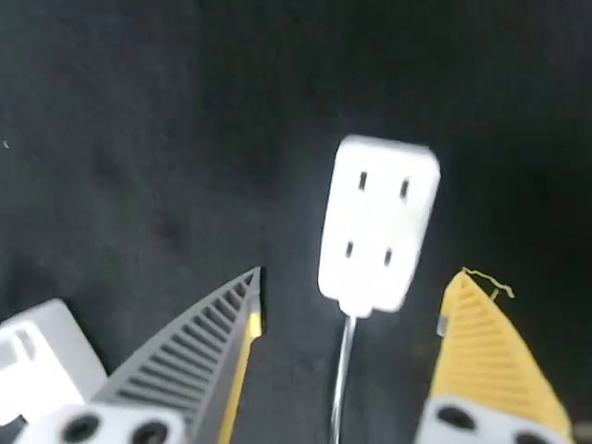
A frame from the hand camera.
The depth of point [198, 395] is 0.083 m.
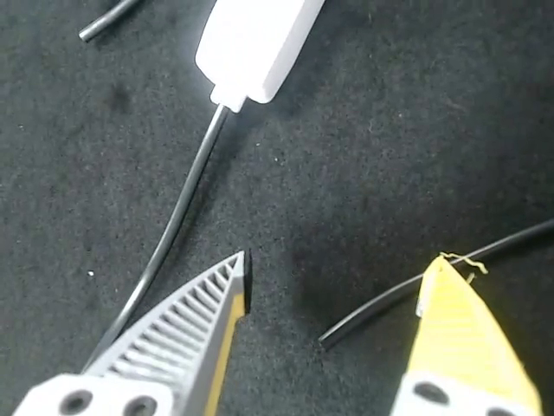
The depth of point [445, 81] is 0.130 m.
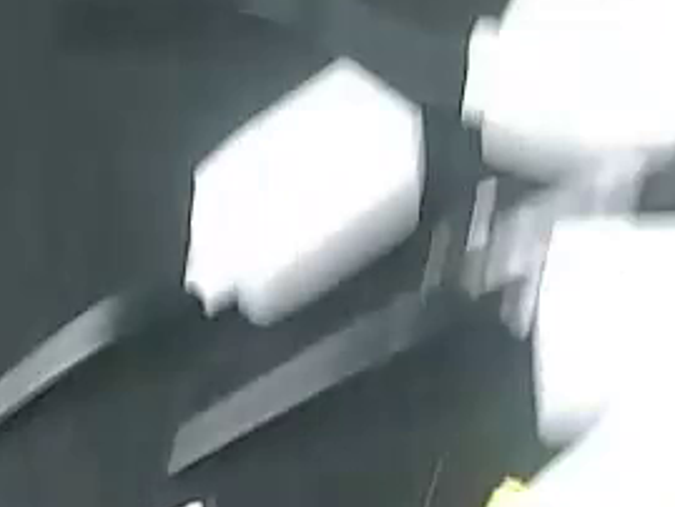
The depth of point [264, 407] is 0.244 m.
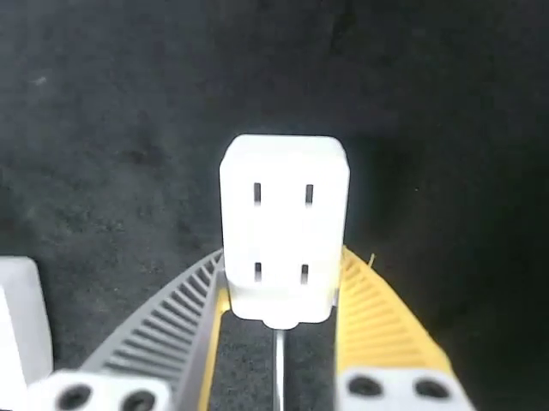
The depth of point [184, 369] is 0.081 m.
